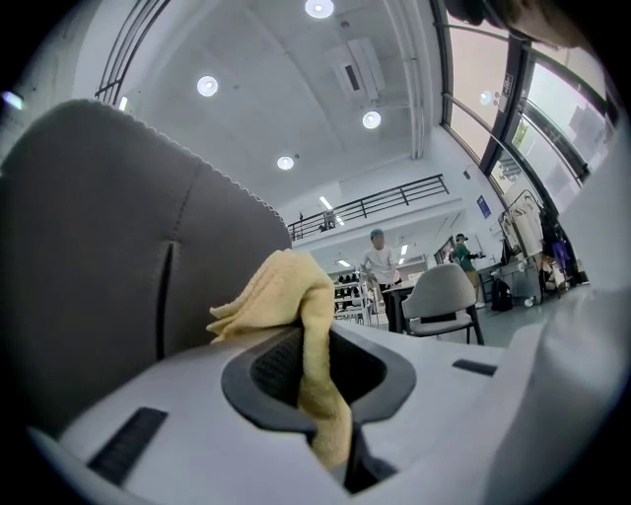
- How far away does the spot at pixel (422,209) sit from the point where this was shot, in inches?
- Approx. 138.8 in
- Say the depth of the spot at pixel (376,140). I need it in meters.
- Approx. 4.792 m
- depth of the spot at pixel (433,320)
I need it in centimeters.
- Approx. 83.9 cm
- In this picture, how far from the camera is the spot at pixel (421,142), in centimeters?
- Approx. 362.8 cm
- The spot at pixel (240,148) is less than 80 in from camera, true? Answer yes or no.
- No
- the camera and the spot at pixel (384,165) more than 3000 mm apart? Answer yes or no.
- Yes
